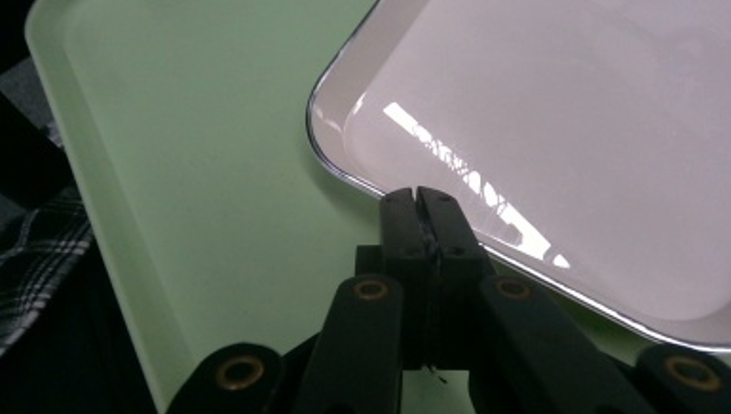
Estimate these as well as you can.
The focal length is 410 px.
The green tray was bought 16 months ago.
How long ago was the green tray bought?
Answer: 16 months ago
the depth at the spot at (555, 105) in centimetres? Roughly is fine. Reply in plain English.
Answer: It's roughly 15 cm from the lens.
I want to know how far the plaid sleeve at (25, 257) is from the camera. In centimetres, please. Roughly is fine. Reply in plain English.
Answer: Roughly 22 cm.
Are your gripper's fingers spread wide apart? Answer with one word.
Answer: No
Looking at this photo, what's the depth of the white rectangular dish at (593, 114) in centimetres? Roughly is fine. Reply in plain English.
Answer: That's 14 cm.
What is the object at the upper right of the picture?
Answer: A shallow white tray
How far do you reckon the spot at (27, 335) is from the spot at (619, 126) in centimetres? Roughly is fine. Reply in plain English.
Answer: About 27 cm, straight-line.
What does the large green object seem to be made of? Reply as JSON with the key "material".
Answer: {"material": "plastic"}
